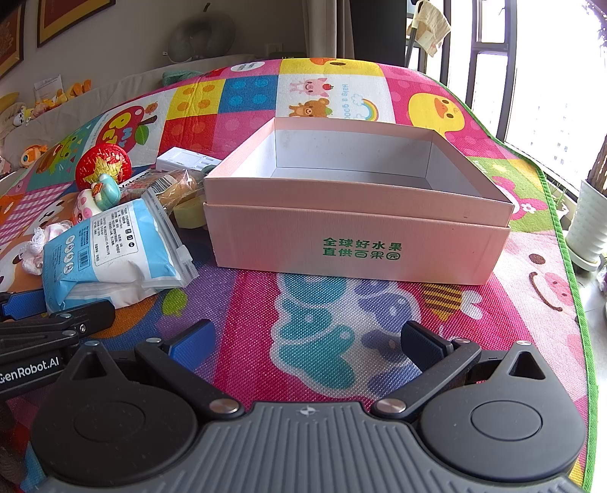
The point at x=346, y=178 has a depth from the camera of thirty-two centimetres.
The point at x=300, y=74 has a depth from the camera of forty-five centimetres.
The point at x=197, y=355 has a depth from the camera of eleven centimetres.
The point at x=445, y=262 has a depth from the camera of seventeen centimetres.
The point at x=66, y=292 has a depth from the camera of thirteen centimetres.
The point at x=363, y=385 has a depth from the camera of thirteen centimetres.
The point at x=445, y=262 and the point at x=346, y=178 sit about eighteen centimetres from each other.
The camera sees the point at x=373, y=259 at a depth of eighteen centimetres.
